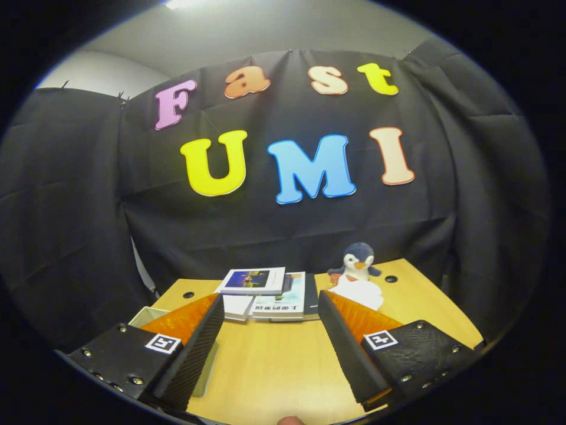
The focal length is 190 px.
Operator: Give me the range from the camera to the storage box @ <145, 316>. Roughly is fine.
Robot: about 35 centimetres
Operator: Which is farther out, the plush penguin @ <358, 268> or the spot at <423, 167>?
Robot: the spot at <423, 167>
Operator: What distance is the spot at <413, 209> from the camera at? Roughly is fine.
Robot: about 70 centimetres
Operator: How far into the scene is the spot at <400, 157>, counting from the camera? Roughly is fine.
Robot: about 66 centimetres
Operator: Find out if the spot at <243, 210> is farther than 60 centimetres from the camera
Robot: yes
Operator: Please report the distance between the lens and the spot at <195, 289>. Roughly is fine.
Robot: about 72 centimetres
Operator: distance camera the spot at <121, 275>
Roughly is fine.
Robot: about 67 centimetres
Operator: how far away is the spot at <200, 213> from the camera in this shot
Roughly is fine.
Robot: about 78 centimetres
